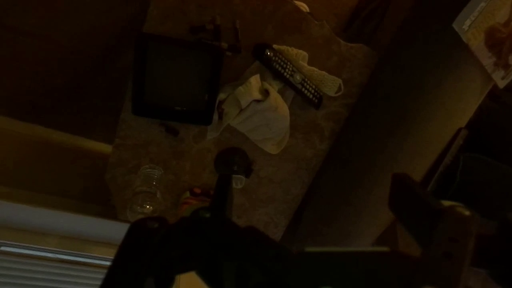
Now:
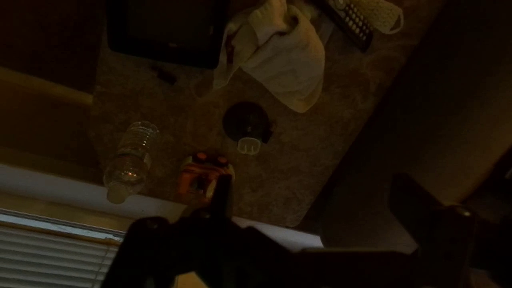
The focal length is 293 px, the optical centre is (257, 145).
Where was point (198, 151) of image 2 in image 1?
[193, 187]
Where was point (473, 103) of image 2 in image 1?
[393, 145]
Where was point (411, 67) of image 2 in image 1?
[352, 118]
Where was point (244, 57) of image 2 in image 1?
[231, 116]
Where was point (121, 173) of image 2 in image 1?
[137, 207]
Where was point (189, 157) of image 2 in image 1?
[187, 192]
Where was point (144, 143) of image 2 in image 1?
[154, 182]
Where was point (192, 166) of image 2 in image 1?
[190, 199]
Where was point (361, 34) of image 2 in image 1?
[314, 98]
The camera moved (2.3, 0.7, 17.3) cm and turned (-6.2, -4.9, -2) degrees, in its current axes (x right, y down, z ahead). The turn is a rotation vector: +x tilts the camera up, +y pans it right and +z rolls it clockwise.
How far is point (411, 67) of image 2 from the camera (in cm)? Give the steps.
Match in image 1: (352, 118)
Lens distortion: small
Without the rotation = (352, 118) rotated by (6.2, 4.9, 2) degrees = (384, 88)
Disparity in x = 384 − 411 = -27 px
Pixels from centre = 384 − 257 = 127 px
Depth = (focal length × move right − pixels from centre × move ahead) ÷ disparity = (293 × 2.3 − 127 × 17.3) ÷ (-27) = (673.9 − 2197.1) ÷ (-27) = -1523.2 ÷ (-27) = 56.4 cm
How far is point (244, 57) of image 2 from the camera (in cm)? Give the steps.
Match in image 1: (231, 116)
Lens distortion: small
Without the rotation = (231, 116) rotated by (6.2, 4.9, 2) degrees = (258, 83)
Disparity in y = 83 − 57 = 26 px
Pixels from centre = 83 − 145 = -62 px
Depth = (focal length × move down − pixels from centre × move ahead) ÷ disparity = (293 × 0.7 − (-62) × 17.3) ÷ 26 = (205.1 − (-1072.6)) ÷ 26 = 1277.7 ÷ 26 = 49.1 cm
